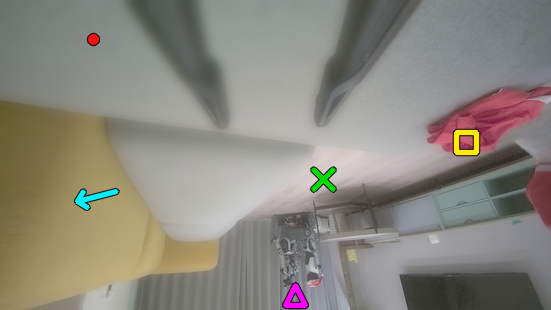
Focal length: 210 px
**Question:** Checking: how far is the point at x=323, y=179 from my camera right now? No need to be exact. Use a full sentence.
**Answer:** Looking through the camera, the point at x=323, y=179 is about 190 cm away.

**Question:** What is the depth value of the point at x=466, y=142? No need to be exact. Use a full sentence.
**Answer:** The photo places the point at x=466, y=142 at a depth of 39 cm.

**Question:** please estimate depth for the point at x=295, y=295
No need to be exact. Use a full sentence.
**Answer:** Judging by eye, the point at x=295, y=295 is 339 cm from the camera.

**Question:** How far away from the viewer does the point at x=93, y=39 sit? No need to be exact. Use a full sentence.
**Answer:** The point at x=93, y=39 lies at roughly 21 cm from the camera.

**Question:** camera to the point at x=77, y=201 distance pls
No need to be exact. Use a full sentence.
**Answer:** The point at x=77, y=201 sits 44 cm from the camera.

